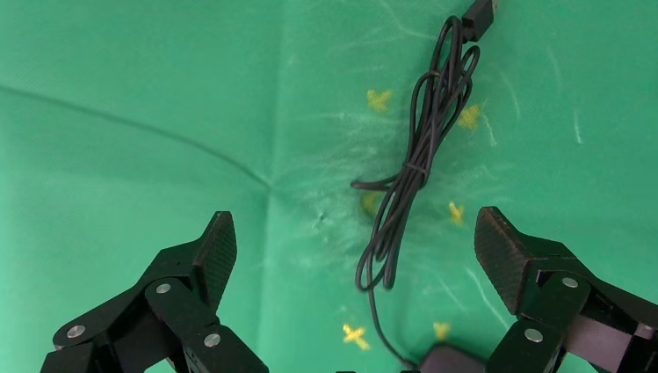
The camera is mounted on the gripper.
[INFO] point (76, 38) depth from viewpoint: 21 cm.
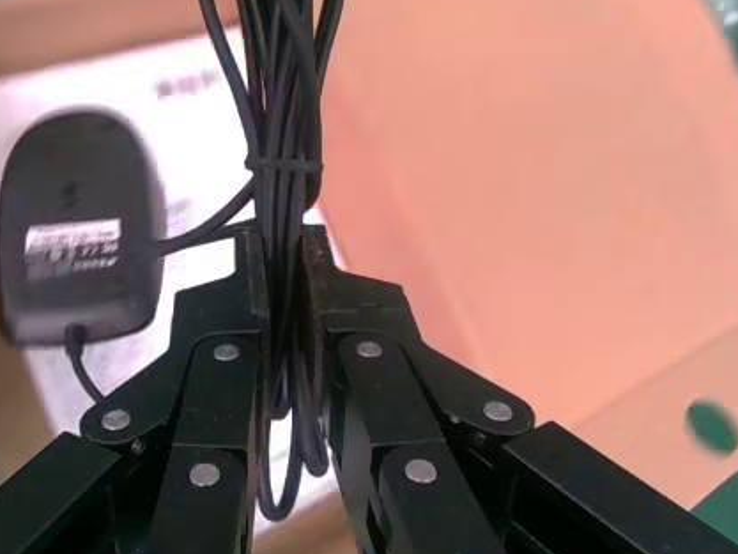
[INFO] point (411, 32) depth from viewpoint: 37 cm.
